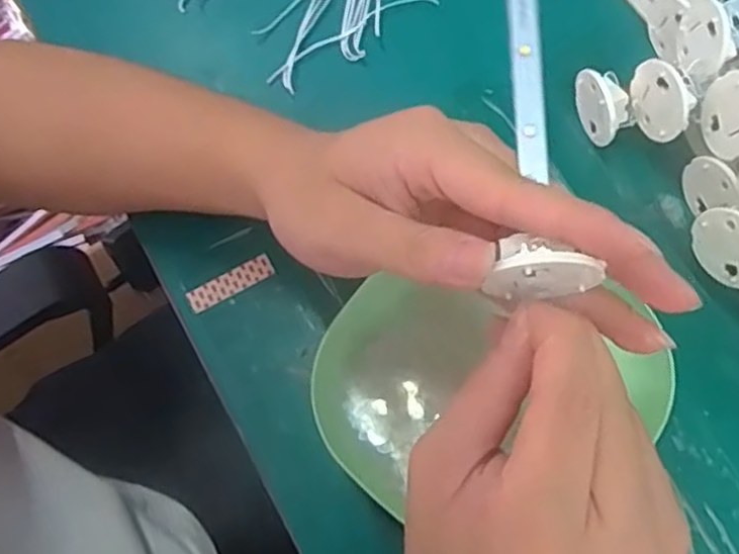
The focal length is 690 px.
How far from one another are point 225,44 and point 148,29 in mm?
50

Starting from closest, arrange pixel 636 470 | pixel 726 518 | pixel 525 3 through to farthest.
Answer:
pixel 636 470
pixel 525 3
pixel 726 518

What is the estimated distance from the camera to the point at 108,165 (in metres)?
0.314

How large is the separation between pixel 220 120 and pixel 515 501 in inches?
7.76

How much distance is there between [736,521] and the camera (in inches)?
11.84

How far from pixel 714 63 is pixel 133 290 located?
2.134 feet

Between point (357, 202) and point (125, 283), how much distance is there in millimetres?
623

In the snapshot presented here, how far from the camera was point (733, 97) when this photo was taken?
299 mm

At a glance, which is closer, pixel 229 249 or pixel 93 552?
pixel 229 249

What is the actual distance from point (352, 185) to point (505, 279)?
6.0 centimetres

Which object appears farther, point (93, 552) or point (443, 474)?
point (93, 552)

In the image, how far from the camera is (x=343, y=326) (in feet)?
1.087

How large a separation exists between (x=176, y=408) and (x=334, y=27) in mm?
333

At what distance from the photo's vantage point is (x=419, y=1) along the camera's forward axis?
0.396 m

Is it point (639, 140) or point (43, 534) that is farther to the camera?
point (43, 534)

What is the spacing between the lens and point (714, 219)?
30.0 centimetres

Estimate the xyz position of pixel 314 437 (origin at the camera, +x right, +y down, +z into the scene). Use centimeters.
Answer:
(-2.5, 7.5, 32.9)

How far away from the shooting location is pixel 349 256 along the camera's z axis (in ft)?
0.773

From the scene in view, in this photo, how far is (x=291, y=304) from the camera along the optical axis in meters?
0.353

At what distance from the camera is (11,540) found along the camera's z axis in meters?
0.394

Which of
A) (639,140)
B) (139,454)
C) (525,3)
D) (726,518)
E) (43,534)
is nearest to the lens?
(525,3)

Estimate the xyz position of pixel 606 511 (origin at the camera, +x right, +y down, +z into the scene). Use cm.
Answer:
(6.2, 6.2, 17.9)

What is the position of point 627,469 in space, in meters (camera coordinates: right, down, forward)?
(0.071, 0.053, 0.186)
